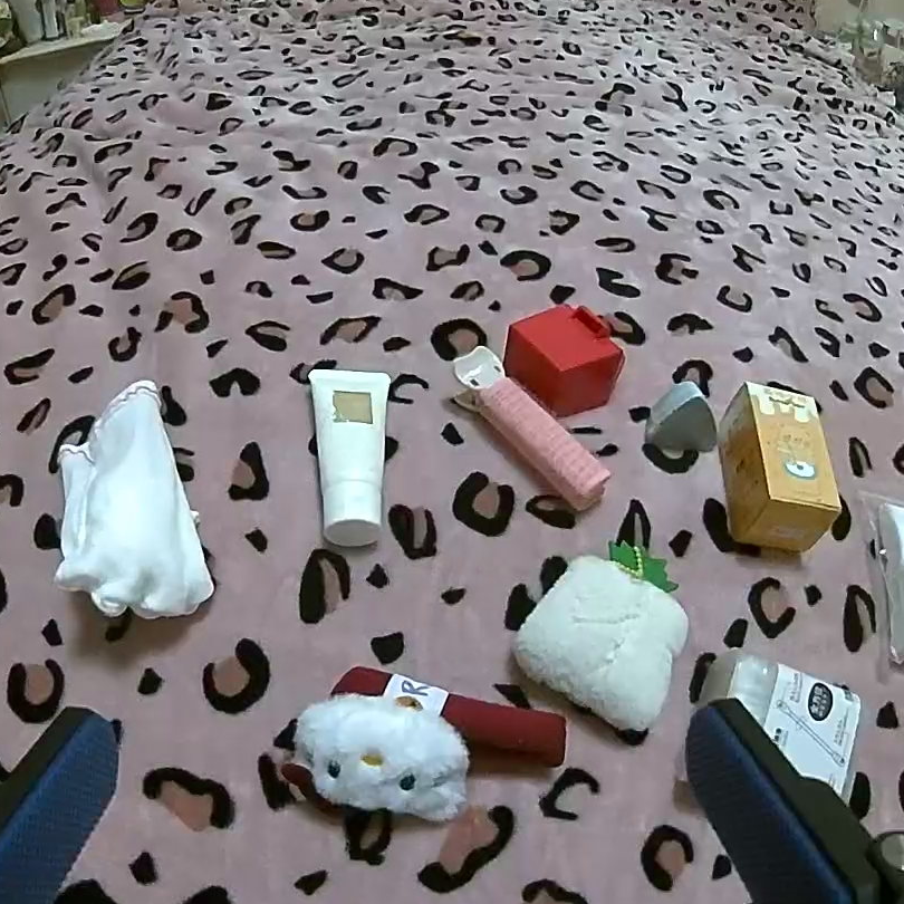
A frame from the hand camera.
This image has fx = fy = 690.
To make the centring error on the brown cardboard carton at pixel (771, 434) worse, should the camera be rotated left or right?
left
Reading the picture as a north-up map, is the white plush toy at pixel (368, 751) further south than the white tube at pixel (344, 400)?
yes
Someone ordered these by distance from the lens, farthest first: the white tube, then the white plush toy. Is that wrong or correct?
correct
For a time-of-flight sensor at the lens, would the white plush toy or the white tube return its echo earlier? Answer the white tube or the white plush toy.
the white plush toy
